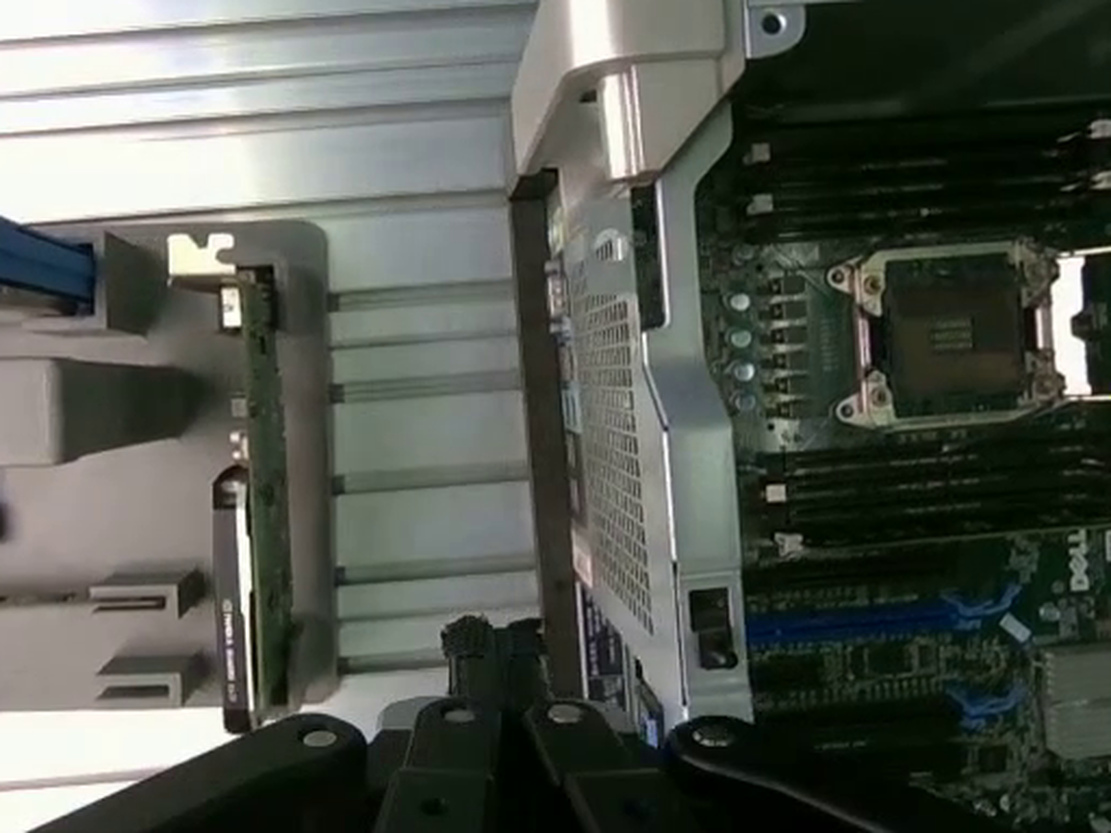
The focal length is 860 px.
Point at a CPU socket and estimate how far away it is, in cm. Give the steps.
Location: (953, 322)
Endpoints: (858, 340), (1051, 329)
Apparent size = √((1051 − 858)² + (340 − 329)²) = 193 px
Actual size ≈ 8.2 cm
Depth = focal length × actual size ÷ apparent size = 860 × 8.2 ÷ 193 = 36.5 cm
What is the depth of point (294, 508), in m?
0.365
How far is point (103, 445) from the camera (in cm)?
26.3
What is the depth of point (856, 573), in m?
0.356
